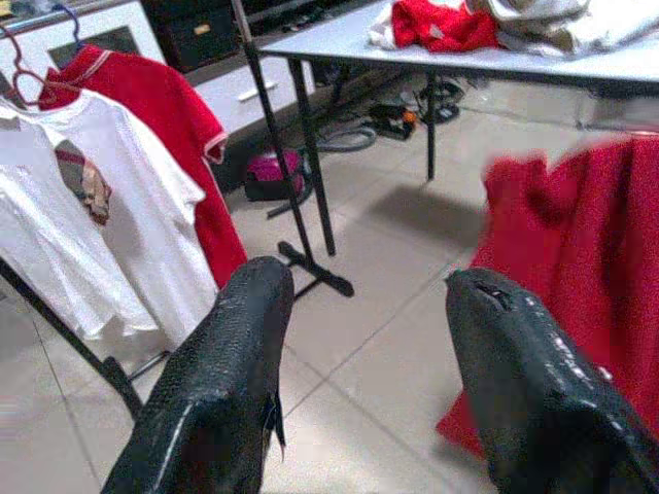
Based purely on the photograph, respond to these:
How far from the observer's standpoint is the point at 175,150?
0.797m

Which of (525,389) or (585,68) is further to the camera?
(585,68)

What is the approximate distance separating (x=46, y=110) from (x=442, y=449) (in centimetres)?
100.2

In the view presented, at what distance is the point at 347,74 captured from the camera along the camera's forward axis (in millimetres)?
1065

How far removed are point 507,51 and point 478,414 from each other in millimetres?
761

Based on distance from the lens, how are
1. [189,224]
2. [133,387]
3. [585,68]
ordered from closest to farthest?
[585,68] → [189,224] → [133,387]

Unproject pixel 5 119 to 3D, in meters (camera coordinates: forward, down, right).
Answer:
(0.660, -0.201, -0.518)

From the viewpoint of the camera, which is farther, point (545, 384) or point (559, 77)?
point (559, 77)

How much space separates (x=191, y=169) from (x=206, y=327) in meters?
0.815

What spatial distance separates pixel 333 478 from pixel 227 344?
0.936 m

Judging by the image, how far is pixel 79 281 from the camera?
0.829 meters

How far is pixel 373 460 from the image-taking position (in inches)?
34.83

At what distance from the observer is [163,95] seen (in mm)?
754

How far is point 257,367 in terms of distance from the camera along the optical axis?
0.218 ft

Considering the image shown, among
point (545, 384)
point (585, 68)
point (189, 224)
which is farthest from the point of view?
point (189, 224)

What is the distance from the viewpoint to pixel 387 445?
903 millimetres

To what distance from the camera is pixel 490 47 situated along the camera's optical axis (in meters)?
0.722

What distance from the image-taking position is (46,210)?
0.747m

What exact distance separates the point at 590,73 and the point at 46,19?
4.084 ft

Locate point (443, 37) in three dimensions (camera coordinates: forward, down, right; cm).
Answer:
(73.7, -37.1, 19.7)

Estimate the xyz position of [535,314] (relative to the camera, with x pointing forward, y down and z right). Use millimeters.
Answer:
(73, 12, 36)

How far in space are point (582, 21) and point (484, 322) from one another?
29.16 inches

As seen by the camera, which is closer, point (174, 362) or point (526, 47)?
point (174, 362)
